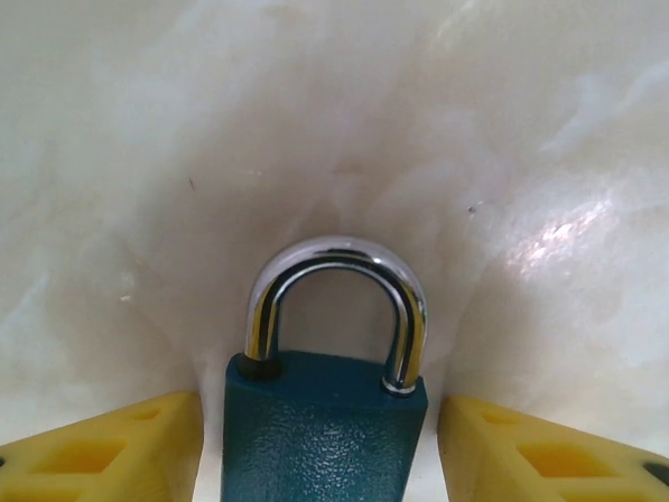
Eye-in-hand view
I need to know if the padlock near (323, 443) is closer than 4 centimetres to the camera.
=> Nope
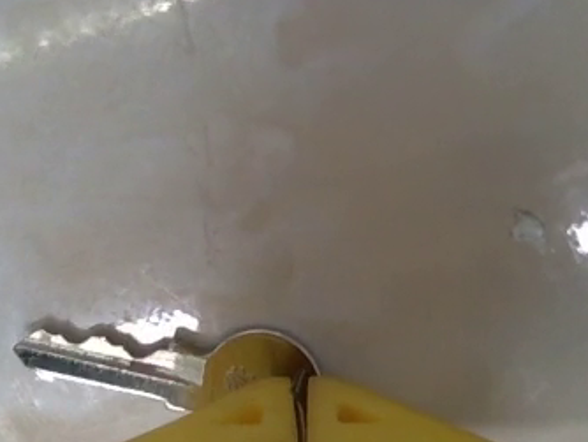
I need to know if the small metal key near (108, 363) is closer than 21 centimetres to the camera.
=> Yep
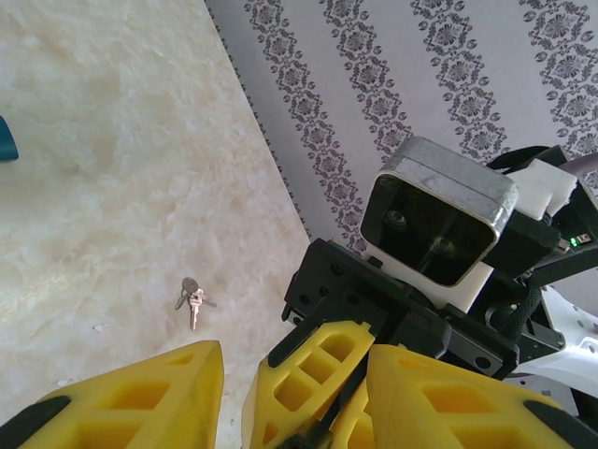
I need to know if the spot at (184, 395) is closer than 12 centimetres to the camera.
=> Yep
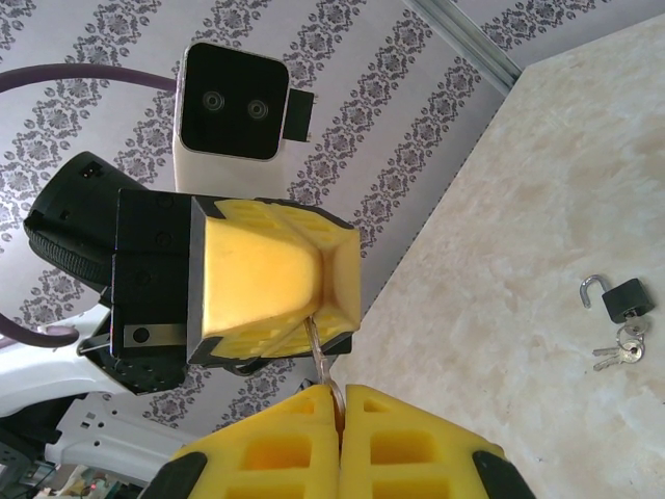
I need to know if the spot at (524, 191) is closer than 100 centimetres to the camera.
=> Yep
